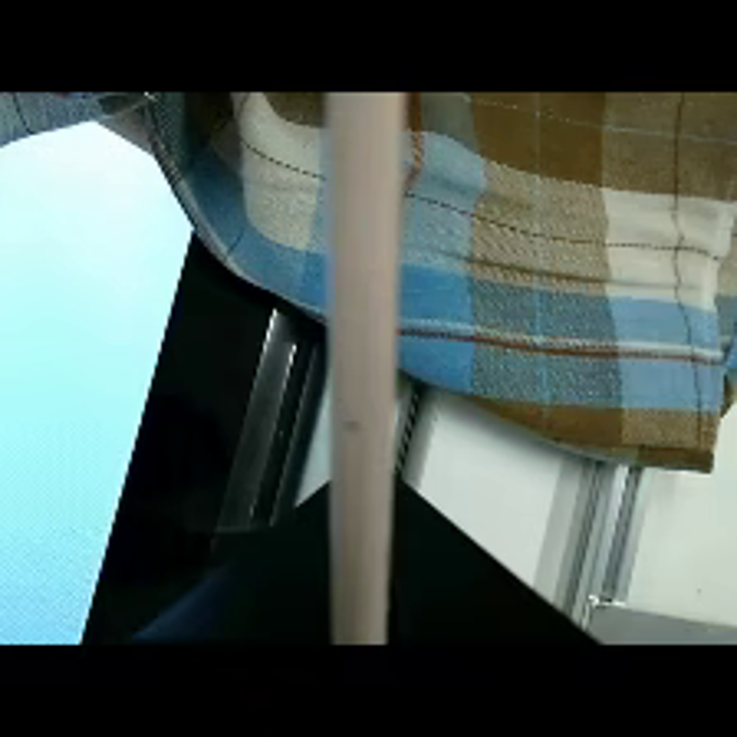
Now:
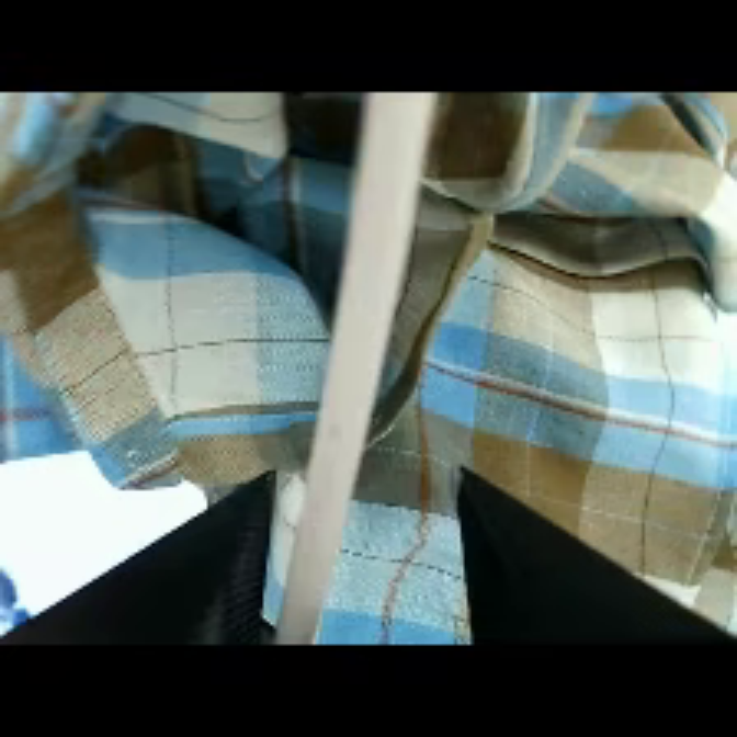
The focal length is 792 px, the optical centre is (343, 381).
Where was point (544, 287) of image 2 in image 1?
out of view
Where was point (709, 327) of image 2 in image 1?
out of view
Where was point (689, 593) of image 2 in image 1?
[728, 216]
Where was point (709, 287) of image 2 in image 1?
out of view
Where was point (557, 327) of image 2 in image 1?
out of view
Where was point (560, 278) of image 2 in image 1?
out of view
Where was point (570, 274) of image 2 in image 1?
out of view
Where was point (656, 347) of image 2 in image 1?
out of view
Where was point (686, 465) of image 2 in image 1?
out of view
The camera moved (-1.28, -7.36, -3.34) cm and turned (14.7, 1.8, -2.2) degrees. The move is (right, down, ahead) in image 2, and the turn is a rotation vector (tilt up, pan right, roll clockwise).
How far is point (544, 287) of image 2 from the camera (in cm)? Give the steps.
In image 1: out of view, so can't triangulate
Depth by eye ≈ 36.9 cm
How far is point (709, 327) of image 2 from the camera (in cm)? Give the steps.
In image 1: out of view, so can't triangulate
Depth by eye ≈ 38.5 cm
